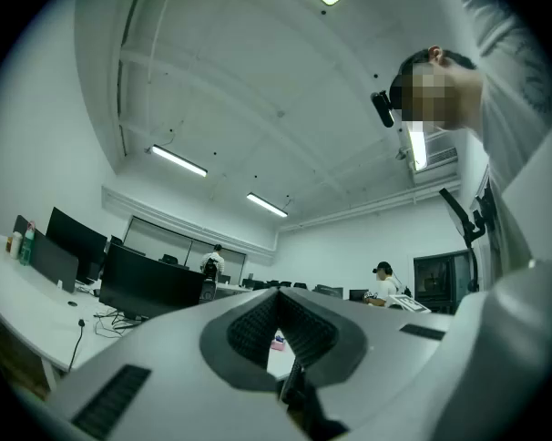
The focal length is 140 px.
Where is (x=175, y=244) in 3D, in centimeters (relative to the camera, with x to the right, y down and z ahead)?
(-281.3, 68.1, 331.9)

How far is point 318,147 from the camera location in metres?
2.332

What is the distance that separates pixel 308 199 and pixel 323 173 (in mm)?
1231

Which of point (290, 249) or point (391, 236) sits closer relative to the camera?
point (391, 236)

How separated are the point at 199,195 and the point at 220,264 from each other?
2166 mm

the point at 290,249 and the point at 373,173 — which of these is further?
the point at 290,249

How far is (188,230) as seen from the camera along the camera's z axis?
324.2 cm

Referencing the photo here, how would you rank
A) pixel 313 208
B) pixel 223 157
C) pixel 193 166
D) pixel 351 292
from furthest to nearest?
pixel 313 208 → pixel 223 157 → pixel 193 166 → pixel 351 292

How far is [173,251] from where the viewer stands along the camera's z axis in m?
3.257

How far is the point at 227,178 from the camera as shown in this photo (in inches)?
135.19

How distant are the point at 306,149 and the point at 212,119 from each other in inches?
71.53

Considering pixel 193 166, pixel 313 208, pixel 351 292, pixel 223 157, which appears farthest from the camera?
pixel 313 208

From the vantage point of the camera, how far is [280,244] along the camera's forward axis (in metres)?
4.894

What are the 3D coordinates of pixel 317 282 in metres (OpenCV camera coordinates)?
(1.084, 1.615, 3.349)

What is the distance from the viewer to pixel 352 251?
297.8 centimetres

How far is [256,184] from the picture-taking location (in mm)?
3583

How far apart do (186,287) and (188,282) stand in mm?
37

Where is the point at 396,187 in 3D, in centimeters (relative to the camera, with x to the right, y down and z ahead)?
(271.5, -74.5, 246.3)

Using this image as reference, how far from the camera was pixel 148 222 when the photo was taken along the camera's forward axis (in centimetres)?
298.8

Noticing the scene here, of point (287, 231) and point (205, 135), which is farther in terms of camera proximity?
point (287, 231)

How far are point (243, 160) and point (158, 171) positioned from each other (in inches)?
100.89

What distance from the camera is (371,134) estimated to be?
1836 millimetres

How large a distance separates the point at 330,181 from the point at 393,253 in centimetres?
207.3
